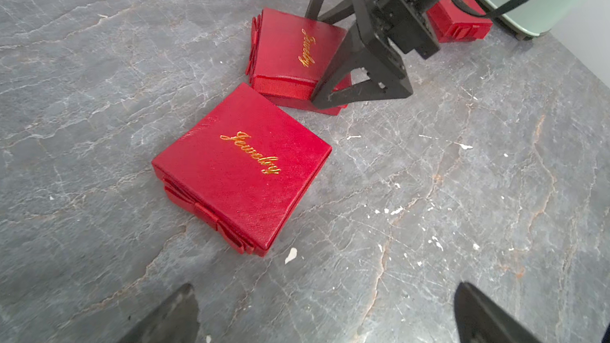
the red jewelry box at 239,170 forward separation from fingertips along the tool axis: 3.4 inches
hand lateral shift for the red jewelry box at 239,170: left by 2.2 inches
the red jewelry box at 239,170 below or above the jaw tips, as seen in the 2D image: above
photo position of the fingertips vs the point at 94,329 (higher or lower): higher
